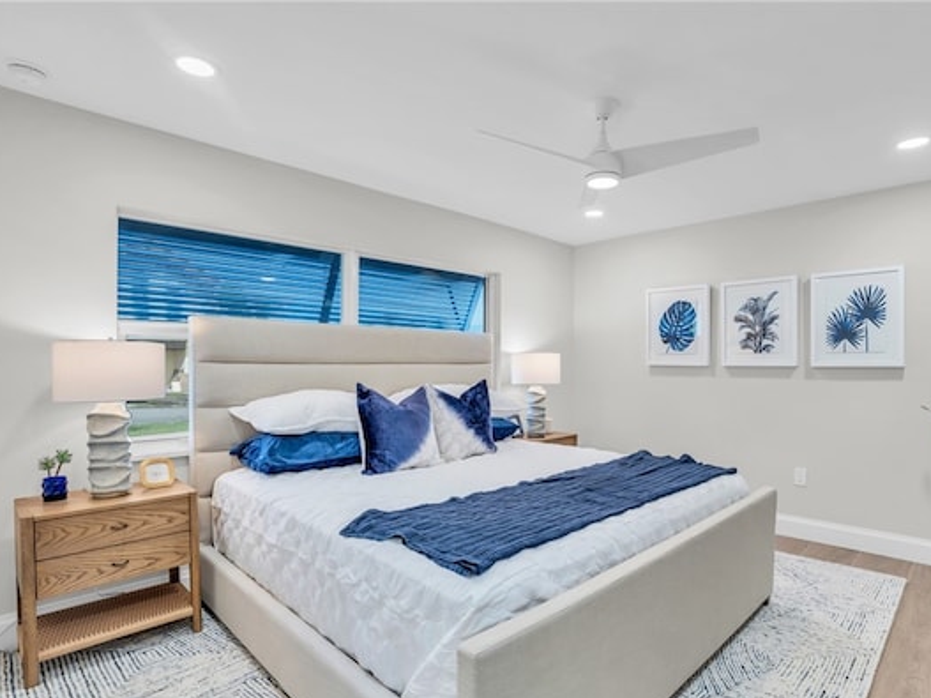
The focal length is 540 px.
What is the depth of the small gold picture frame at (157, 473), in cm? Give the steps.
Opposite edges: (138, 473), (175, 473)
Actual size ~ 17.4 cm
Size in the image = 175 - 138 = 37 px
Distance from the camera = focal length * actual size / size in the image = 540 * 17.4 / 37 = 253.9 cm
